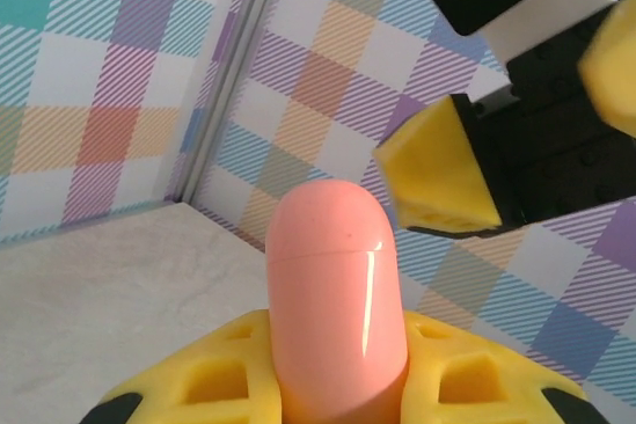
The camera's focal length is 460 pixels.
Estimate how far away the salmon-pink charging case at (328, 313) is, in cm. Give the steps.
Real span ~ 2.0 cm
Edges: (270, 318), (402, 309)
Apparent span = sqrt((402 - 270)**2 + (318 - 309)**2) = 132 px
Depth = focal length * real span / apparent span = 460 * 2.0 / 132 = 7.0 cm
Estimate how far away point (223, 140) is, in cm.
84.8
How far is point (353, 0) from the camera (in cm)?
73.6
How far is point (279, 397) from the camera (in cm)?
6.1
